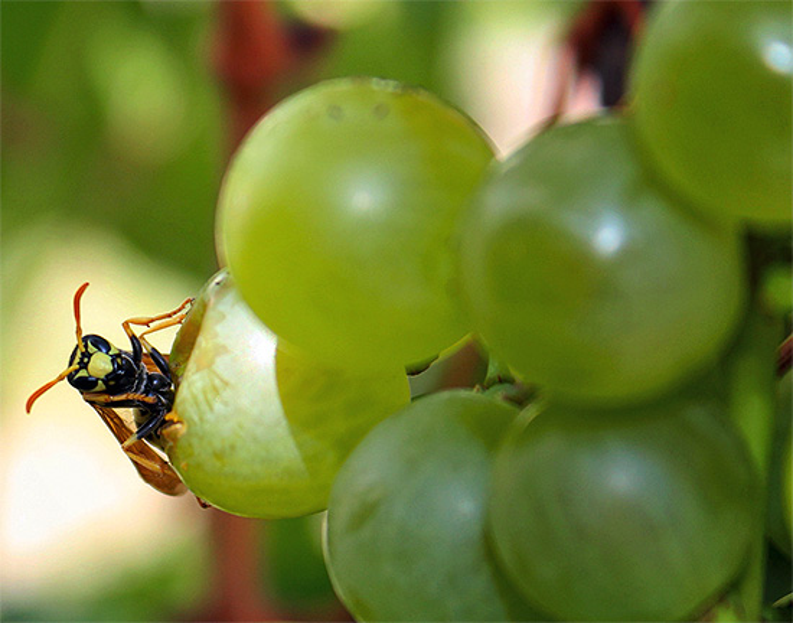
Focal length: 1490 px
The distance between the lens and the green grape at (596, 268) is 3 in.
